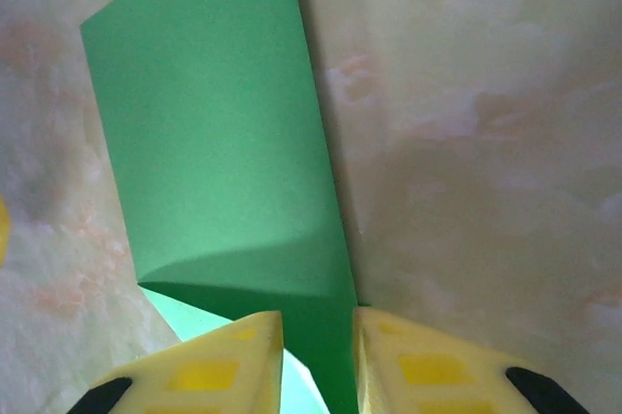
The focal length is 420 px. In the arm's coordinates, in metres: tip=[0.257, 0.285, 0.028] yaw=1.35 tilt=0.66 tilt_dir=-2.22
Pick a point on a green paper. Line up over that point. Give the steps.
Green paper: pixel (198, 54)
Where the gripper would land: (345, 304)
Gap right in the image ≈ -0.047 m
Gap up in the image ≈ 0.064 m
Image right, in the arm's axes = (cos(yaw), sin(yaw)) = (cos(1.35), sin(1.35)) = (0.219, 0.976)
Image up, in the arm's axes = (-sin(yaw), cos(yaw)) = (-0.976, 0.219)
Move = gap right × image right + gap up × image up = -0.047 × (0.219, 0.976) + 0.064 × (-0.976, 0.219) = (-0.073, -0.032) m
Target = tip + move = (0.257, 0.285) + (-0.073, -0.032) = (0.184, 0.253) m
Length of the move = √((-0.073)² + (-0.032)²) = 0.080 m
Lined up to begin with (within 0.02 m)? 0.080 ≥ 0.02, so no
